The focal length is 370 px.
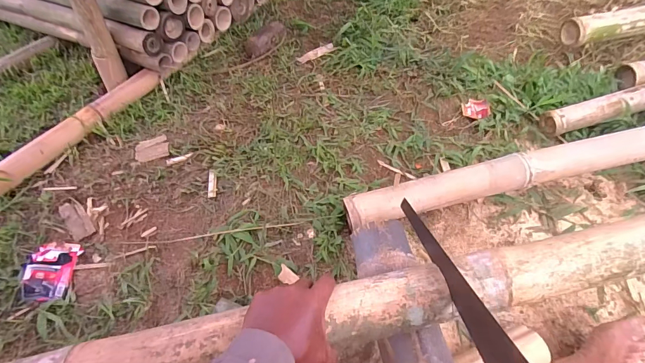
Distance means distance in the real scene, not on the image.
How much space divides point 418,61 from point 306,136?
0.518m

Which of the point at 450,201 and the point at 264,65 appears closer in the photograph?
the point at 450,201

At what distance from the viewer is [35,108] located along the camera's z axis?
1147mm

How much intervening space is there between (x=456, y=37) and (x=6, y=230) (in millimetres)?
1494

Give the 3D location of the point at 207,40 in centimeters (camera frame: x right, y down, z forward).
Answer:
(-40.5, -49.6, 129.0)

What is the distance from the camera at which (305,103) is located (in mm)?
1111

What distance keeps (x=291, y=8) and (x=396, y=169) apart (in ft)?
3.243

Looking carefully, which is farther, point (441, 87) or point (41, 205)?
point (441, 87)

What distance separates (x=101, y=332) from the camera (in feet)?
2.164

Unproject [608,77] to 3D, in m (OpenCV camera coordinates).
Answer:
(0.872, -0.316, 1.117)

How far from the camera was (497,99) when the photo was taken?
3.667ft

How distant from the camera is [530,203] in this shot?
874 mm

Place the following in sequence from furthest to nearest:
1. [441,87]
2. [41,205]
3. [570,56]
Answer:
1. [570,56]
2. [441,87]
3. [41,205]

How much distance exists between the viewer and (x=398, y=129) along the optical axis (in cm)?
102.5

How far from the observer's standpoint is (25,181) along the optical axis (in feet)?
2.953

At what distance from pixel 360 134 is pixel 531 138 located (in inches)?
19.28

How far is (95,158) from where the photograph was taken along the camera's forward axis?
967 mm

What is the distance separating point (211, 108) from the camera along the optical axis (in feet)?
3.603

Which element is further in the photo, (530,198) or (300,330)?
(530,198)

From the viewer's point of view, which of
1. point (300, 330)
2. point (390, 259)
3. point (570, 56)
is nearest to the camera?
point (300, 330)

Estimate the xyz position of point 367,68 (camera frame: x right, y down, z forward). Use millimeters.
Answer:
(153, -379, 1236)

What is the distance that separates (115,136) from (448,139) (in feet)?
3.022

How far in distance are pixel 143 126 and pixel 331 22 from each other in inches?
33.86
